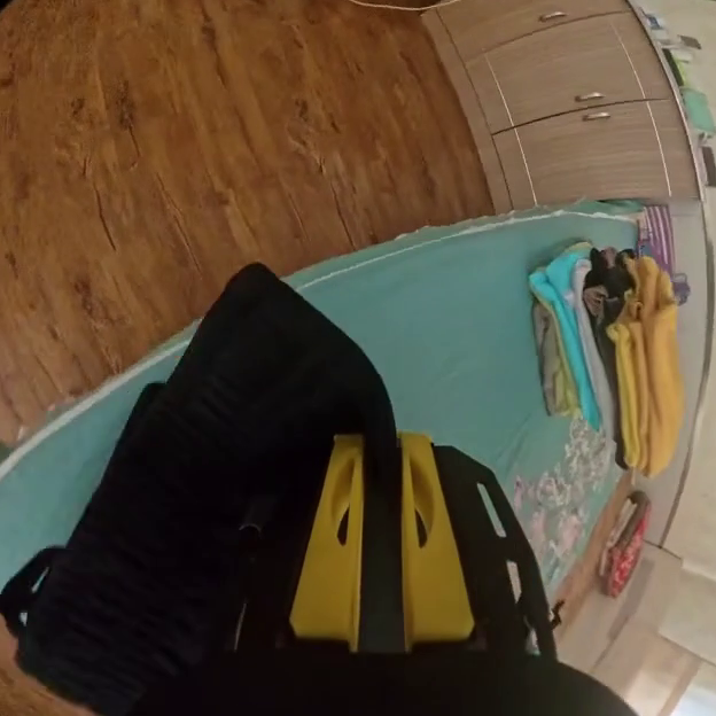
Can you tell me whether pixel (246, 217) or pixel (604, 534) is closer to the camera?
Pixel (246, 217)

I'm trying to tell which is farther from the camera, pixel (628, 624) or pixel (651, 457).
Pixel (628, 624)

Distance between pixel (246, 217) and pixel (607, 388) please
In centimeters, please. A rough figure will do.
75 cm

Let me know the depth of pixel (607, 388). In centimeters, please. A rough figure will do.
36 cm

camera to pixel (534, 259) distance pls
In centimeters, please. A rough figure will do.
44 cm

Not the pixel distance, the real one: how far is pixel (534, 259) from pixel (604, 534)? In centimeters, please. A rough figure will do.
145 cm

